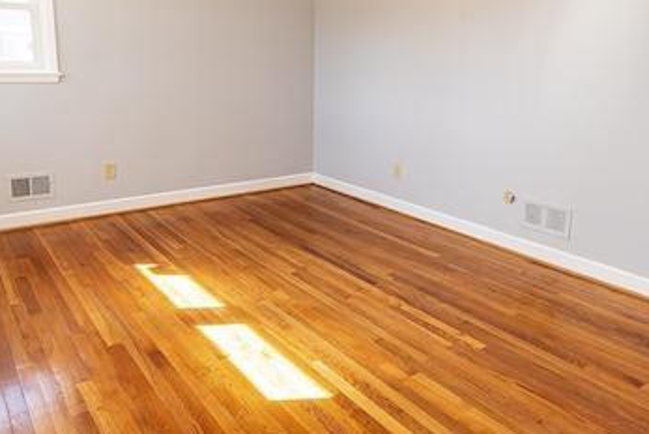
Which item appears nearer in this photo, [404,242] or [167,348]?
[167,348]

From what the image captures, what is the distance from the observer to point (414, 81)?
425 cm

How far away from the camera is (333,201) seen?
5037mm

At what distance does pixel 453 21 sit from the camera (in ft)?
12.5

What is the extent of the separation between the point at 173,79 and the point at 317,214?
5.37 feet

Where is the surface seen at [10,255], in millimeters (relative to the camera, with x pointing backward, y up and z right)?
(-3674, -220, -1983)

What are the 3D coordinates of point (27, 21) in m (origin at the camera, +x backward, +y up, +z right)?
(-3.92, 1.41, -2.11)

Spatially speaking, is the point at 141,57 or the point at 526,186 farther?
the point at 141,57

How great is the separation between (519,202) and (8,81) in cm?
361

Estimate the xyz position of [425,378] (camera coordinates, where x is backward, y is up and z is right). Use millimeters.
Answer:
(-2336, -650, 421)

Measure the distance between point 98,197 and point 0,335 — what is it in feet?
6.36

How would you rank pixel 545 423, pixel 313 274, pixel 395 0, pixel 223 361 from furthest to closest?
pixel 395 0 → pixel 313 274 → pixel 223 361 → pixel 545 423

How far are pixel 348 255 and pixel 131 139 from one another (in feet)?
6.87

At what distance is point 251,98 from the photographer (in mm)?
5031

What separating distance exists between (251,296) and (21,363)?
1.09 m

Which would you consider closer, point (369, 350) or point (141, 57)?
point (369, 350)

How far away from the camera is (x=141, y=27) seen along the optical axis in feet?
14.1

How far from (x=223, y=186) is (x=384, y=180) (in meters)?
1.47

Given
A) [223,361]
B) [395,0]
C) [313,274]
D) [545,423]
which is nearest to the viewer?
[545,423]

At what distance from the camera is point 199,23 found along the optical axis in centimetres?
457

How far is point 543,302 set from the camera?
3.01m

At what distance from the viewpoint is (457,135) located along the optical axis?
3975 millimetres

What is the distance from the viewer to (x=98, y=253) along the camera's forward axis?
3.73 metres
